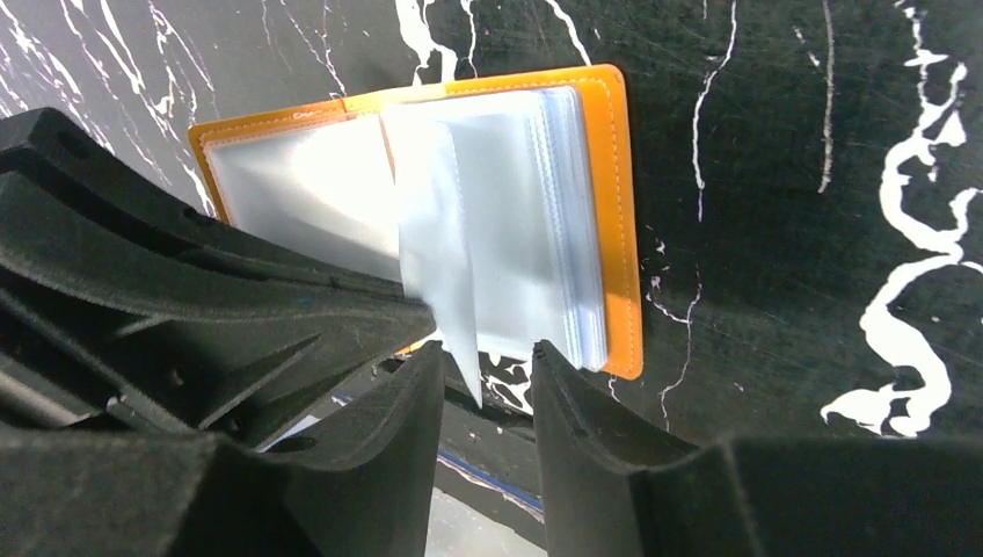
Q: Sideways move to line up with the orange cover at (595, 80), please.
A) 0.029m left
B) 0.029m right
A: B) 0.029m right
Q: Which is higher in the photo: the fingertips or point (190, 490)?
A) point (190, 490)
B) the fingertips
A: B) the fingertips
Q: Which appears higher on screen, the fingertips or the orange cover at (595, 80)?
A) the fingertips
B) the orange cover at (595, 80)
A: B) the orange cover at (595, 80)
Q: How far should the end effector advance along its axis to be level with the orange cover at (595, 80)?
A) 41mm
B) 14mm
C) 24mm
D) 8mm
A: A) 41mm
